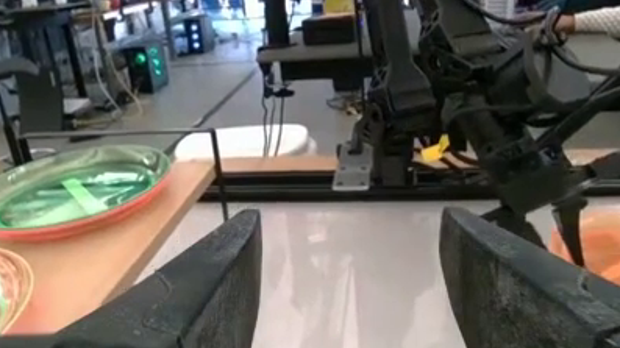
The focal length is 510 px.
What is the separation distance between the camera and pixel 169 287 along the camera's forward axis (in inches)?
2.82

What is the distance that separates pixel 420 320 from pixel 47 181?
0.364 meters

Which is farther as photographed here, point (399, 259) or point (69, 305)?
point (399, 259)

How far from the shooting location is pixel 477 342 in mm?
89

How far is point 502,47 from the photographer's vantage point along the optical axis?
18.61 inches

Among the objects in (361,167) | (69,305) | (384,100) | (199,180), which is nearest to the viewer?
(69,305)

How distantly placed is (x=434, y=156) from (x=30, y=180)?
533mm

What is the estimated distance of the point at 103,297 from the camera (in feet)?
0.992

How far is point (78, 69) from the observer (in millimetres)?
3957

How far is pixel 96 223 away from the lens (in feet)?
1.215

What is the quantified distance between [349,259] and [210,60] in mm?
5031

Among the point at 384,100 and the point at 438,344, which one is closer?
the point at 438,344

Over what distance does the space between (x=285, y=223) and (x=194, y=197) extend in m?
0.257

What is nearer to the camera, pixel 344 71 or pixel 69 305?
pixel 69 305

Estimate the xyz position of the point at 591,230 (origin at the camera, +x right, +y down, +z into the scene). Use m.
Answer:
(0.323, 0.064, 0.583)

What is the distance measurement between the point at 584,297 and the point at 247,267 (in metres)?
0.053

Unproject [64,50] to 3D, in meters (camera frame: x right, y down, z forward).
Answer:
(-2.019, -1.016, 4.081)

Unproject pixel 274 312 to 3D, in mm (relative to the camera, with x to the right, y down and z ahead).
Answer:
(-36, 138, 509)

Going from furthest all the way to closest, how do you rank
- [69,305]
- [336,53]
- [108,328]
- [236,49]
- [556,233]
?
[236,49], [336,53], [556,233], [69,305], [108,328]

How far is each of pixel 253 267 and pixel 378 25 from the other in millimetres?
527

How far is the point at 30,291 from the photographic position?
0.300 meters

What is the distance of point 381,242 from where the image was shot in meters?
0.611

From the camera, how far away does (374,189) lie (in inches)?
27.94
